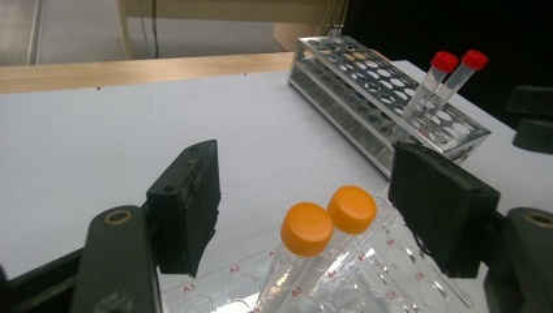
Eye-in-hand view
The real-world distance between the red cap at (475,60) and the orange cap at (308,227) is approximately 0.287 meters.
